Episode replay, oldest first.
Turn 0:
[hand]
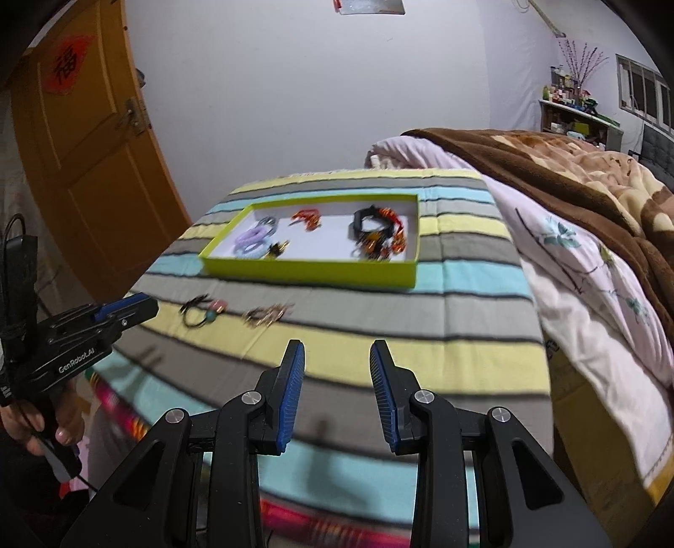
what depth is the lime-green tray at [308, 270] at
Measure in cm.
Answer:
27.3 cm
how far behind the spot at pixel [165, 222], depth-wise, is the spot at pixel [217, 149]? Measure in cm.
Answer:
15.9 cm
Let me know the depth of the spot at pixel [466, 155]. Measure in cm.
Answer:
57.4 cm
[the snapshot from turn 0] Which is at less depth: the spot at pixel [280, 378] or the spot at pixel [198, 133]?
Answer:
the spot at pixel [280, 378]
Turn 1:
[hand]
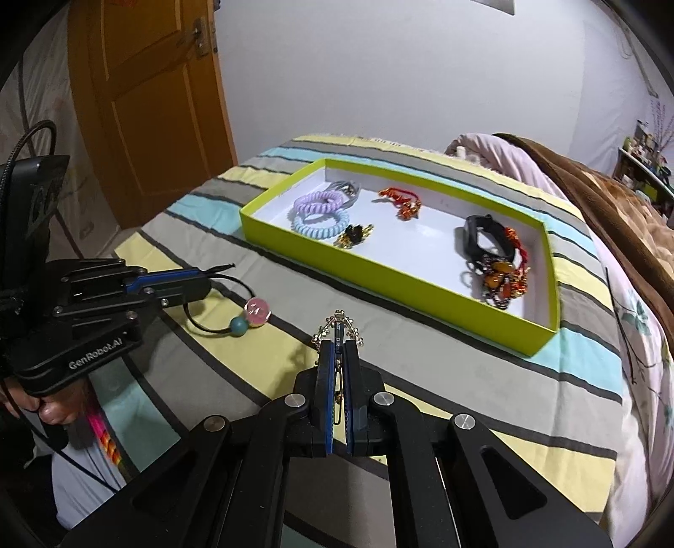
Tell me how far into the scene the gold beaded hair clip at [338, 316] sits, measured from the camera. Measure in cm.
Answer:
14.3 cm
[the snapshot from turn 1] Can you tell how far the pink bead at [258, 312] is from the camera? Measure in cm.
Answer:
17.8 cm
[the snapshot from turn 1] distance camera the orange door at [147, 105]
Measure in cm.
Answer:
72.2 cm
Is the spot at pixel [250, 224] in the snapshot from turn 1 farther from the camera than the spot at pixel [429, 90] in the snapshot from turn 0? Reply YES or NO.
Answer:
NO
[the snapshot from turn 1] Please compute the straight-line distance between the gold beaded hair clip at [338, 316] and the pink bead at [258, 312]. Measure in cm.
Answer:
6.6 cm
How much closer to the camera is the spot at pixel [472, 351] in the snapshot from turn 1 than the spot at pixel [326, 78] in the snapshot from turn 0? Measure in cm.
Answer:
89.7 cm
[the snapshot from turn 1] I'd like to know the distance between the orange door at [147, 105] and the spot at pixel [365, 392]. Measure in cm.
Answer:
135.7 cm
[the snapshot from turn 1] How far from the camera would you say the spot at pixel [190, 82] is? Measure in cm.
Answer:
67.1 cm
